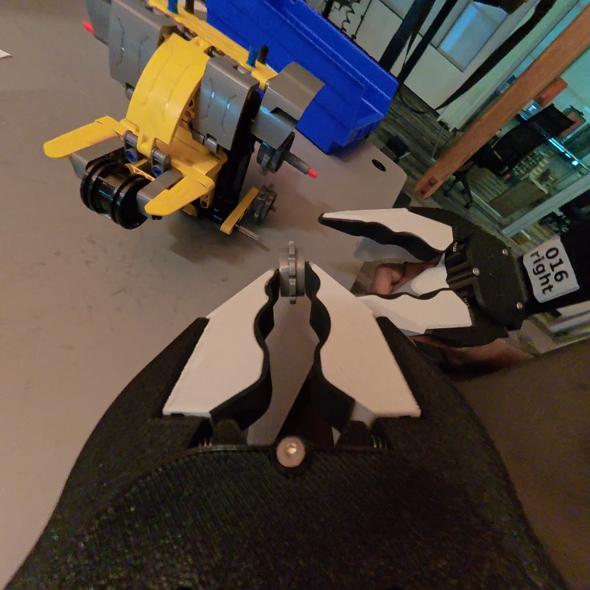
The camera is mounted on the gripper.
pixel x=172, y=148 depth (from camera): 152 mm.
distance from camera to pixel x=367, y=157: 488 mm.
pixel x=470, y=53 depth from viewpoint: 4547 mm.
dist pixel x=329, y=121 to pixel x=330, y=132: 14 mm.
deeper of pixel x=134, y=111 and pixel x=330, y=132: Pixel x=330, y=132.
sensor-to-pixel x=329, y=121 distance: 375 mm.
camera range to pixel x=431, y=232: 178 mm.
